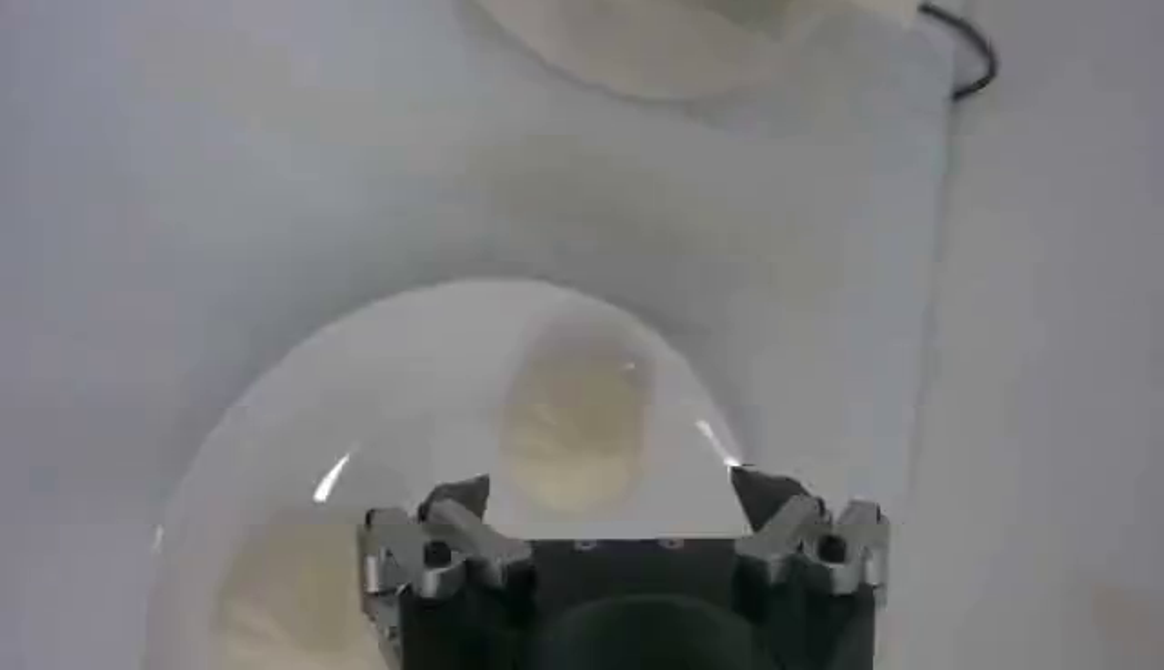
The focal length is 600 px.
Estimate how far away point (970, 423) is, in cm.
44.1
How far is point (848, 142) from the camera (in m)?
0.453
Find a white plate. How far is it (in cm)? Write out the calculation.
Position in the image: (370, 419)
Edge pixels: (168, 515), (697, 381)
Size in pixels = √((697 − 168)² + (515 − 381)²) = 546 px
Actual size ≈ 28.7 cm
Depth = focal length × actual size ÷ size in pixels = 600 × 28.7 ÷ 546 = 31.5 cm
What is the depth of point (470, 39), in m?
0.335
